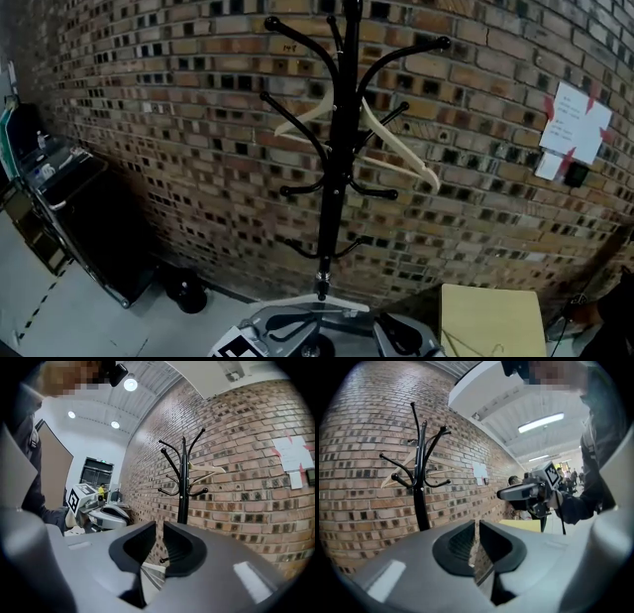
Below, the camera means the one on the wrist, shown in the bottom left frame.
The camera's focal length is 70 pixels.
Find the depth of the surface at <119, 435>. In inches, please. Estimated at 176.3 in.
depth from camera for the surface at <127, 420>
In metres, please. Around 3.742 m.
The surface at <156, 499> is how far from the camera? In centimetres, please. The depth is 93.8 cm.
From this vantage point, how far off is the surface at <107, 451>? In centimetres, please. Roughly 409.6 cm.
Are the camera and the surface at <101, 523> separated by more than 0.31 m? no
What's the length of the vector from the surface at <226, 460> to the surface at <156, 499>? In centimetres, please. roughly 81.6 cm
